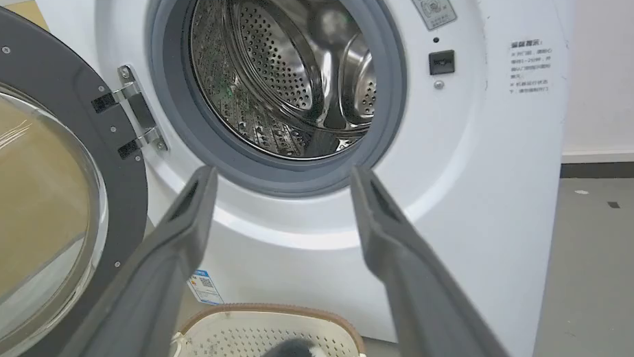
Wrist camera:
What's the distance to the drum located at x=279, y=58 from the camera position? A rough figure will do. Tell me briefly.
The drum located at x=279, y=58 has a depth from the camera of 73cm.

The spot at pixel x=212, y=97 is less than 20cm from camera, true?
no

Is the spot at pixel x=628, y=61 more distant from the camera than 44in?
no

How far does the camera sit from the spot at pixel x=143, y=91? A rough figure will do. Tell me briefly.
Measured from the camera, the spot at pixel x=143, y=91 is 46cm away.

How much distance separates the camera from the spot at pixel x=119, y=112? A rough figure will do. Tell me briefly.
The z-distance from the camera to the spot at pixel x=119, y=112 is 44cm.

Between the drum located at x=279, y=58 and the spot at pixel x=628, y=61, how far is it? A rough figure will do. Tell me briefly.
The spot at pixel x=628, y=61 and the drum located at x=279, y=58 are 71cm apart.

